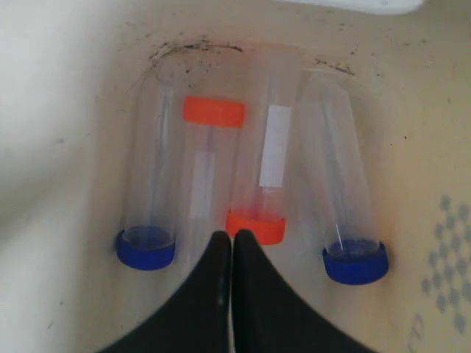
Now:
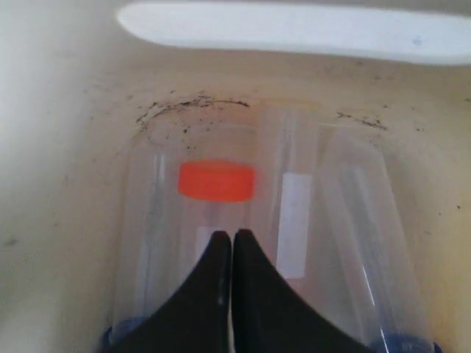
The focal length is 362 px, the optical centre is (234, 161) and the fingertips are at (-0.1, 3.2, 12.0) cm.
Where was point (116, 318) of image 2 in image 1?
[128, 223]
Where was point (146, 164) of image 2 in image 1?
[153, 98]
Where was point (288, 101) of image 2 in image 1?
[276, 47]
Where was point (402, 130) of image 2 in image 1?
[365, 75]
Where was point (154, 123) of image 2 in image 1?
[162, 62]
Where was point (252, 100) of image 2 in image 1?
[246, 45]
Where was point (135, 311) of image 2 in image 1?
[142, 220]
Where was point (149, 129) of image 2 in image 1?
[157, 67]
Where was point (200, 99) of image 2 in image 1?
[202, 43]
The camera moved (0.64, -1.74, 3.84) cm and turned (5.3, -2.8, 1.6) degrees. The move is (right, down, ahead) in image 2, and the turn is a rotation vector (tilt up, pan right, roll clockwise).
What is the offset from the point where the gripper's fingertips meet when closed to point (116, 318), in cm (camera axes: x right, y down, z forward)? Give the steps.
In image 1: (128, 223)
Lens distortion: small
Corrected for the turn = (128, 223) rotated by (-5.3, 2.8, -1.6) degrees = (147, 260)
Parallax in y = 260 - 318 = -58 px
Pixels from centre = 260 - 161 = 99 px
Depth = (focal length * move down - pixels from centre * move ahead) / parallax = (362 * (-1.74) - 99 * 3.84) / (-58) = (-629.88 - 380.16) / (-58) = -1010.04 / (-58) = 17.4 cm
Right of the camera = (x - centre x) * depth / focal length = (116 - 234) * 17.4 / 362 = -5.7 cm
Down from the camera = (y - centre y) * depth / focal length = (318 - 161) * 17.4 / 362 = 7.5 cm
Offset = (right, down, depth) - fingertips = (-5.7, 7.5, 17.4) - (-0.1, 3.2, 12.0) = (-5.6, 4.3, 5.4) cm
Between the fingers? no
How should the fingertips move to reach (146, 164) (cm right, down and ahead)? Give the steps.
In image 1: (153, 98)
Lens distortion: small
Corrected for the turn = (153, 98) rotated by (-5.3, 2.8, -1.6) degrees = (171, 134)
Parallax in y = 134 - 164 = -30 px
Pixels from centre = 134 - 161 = -27 px
Depth = (focal length * move down - pixels from centre * move ahead) / parallax = (362 * (-1.74) - (-27) * 3.84) / (-30) = (-629.88 - (-103.68)) / (-30) = -526.2 / (-30) = 17.5 cm
Right of the camera = (x - centre x) * depth / focal length = (146 - 234) * 17.5 / 362 = -4.3 cm
Down from the camera = (y - centre y) * depth / focal length = (164 - 161) * 17.5 / 362 = 0.1 cm
Offset = (right, down, depth) - fingertips = (-4.3, 0.1, 17.5) - (-0.1, 3.2, 12.0) = (-4.2, -3.1, 5.5) cm
Between the fingers? no
